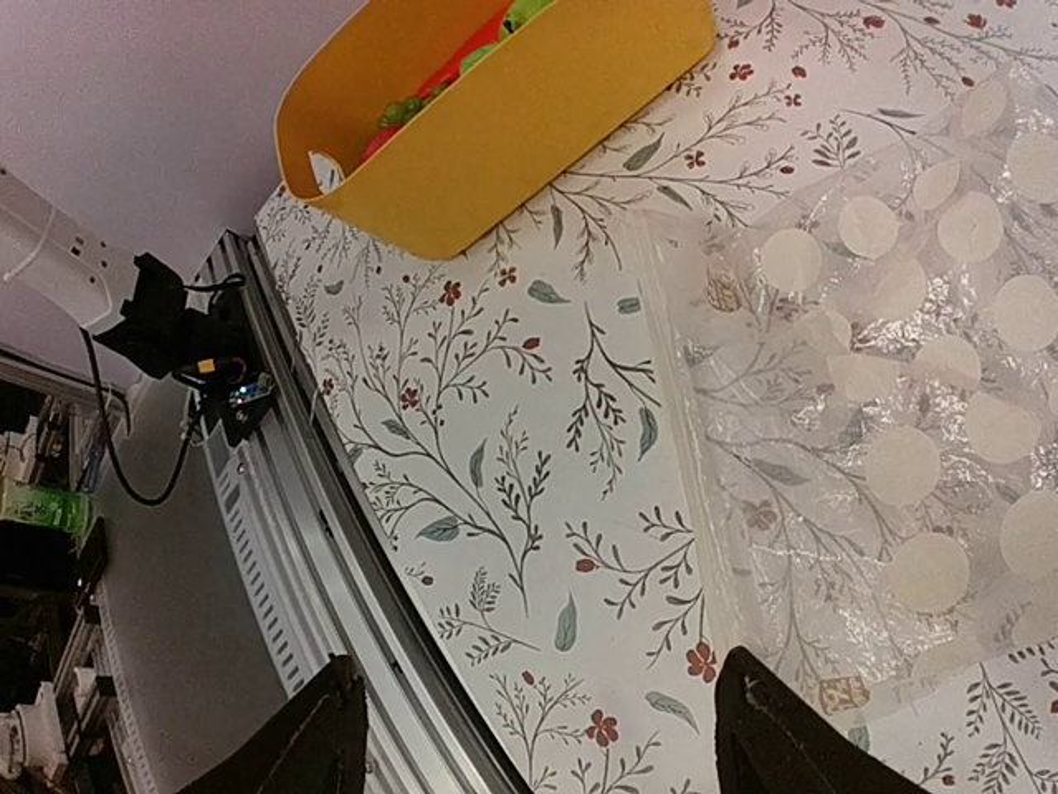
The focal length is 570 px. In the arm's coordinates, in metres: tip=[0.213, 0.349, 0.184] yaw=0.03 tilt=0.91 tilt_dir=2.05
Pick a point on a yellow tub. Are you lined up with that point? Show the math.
Yellow tub: at (589, 62)
Spot straight below the gripper: (727, 617)
Error right in the image ≈ -0.014 m
Error up in the image ≈ 0.291 m
Image right, in the arm's axes = (cos(yaw), sin(yaw)) = (cos(0.03), sin(0.03)) = (1.000, 0.030)
Image up, in the arm's axes = (-sin(yaw), cos(yaw)) = (-0.030, 1.000)
Move = error right × image right + error up × image up = -0.014 × (1.000, 0.030) + 0.291 × (-0.030, 1.000) = (-0.023, 0.291) m
Target = tip + move = (0.213, 0.349) + (-0.023, 0.291) = (0.190, 0.640) m
Length of the move = √((-0.023)² + 0.291²) = 0.292 m
Lined up (within 0.02 m)? 0.292 ≥ 0.02, so no
